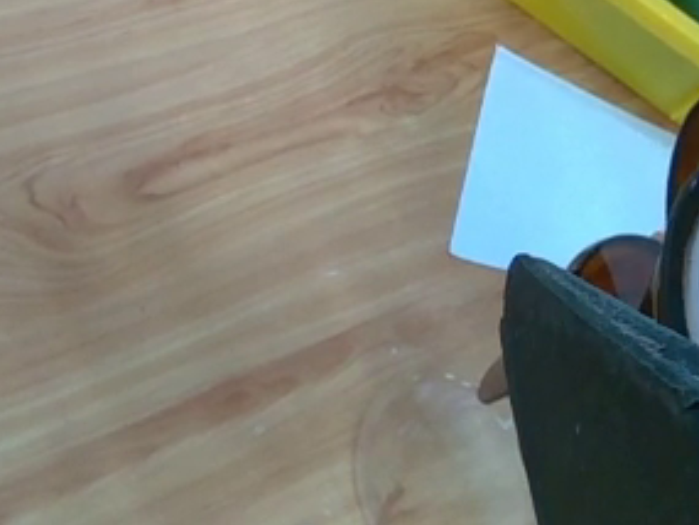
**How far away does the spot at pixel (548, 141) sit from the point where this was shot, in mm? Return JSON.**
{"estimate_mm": 522}

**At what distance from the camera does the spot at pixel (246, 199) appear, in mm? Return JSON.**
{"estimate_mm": 448}

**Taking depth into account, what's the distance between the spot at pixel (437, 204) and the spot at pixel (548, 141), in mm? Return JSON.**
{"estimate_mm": 74}

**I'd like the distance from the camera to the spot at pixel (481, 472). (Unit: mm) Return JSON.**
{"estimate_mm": 451}

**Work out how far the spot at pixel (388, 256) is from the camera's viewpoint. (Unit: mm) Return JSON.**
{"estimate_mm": 466}

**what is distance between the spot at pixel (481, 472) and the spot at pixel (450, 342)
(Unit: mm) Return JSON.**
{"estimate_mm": 54}

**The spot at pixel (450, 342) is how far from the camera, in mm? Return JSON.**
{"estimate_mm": 465}

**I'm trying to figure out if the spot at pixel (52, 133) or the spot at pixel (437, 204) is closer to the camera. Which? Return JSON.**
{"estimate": "spot at pixel (52, 133)"}

